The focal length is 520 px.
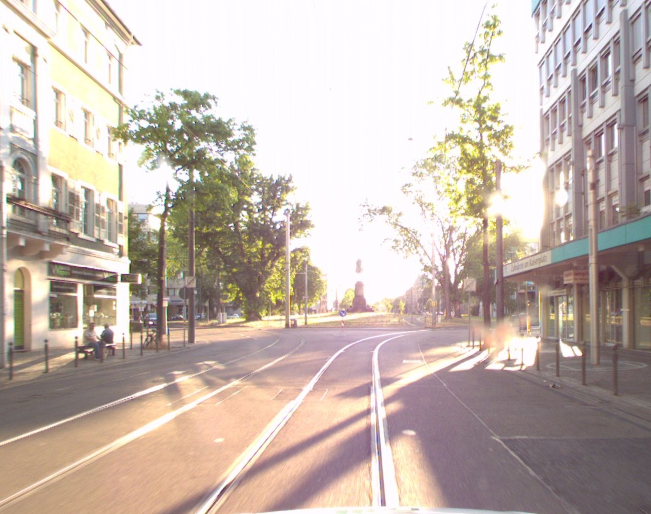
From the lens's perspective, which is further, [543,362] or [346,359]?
[346,359]

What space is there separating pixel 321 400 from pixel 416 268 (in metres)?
64.2

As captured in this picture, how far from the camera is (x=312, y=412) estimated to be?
312 inches

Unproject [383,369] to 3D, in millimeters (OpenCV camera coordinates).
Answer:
(1648, 3076, 14143)

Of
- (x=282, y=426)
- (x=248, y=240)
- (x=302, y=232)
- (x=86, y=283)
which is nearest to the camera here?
(x=282, y=426)

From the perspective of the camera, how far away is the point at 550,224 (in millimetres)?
27858

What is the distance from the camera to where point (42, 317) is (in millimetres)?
22752

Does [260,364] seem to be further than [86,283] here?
No

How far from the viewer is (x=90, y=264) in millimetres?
26702

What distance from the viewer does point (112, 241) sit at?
29.4m

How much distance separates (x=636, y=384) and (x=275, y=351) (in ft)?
45.8

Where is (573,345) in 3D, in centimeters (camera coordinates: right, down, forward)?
(1067, 371, 2131)

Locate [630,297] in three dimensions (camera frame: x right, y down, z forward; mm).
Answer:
(11219, 1443, 18160)

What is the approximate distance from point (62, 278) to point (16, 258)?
10.1 ft

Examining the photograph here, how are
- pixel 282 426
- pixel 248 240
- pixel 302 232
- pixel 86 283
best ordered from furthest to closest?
1. pixel 302 232
2. pixel 248 240
3. pixel 86 283
4. pixel 282 426

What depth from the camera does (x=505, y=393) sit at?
9.44m

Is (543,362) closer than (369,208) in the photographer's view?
Yes

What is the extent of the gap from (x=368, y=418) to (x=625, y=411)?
13.3 feet

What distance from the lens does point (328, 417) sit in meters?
7.50

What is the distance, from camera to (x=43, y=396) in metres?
10.6

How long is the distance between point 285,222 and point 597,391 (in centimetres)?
5732

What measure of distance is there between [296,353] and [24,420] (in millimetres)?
12313

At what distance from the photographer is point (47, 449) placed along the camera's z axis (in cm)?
612
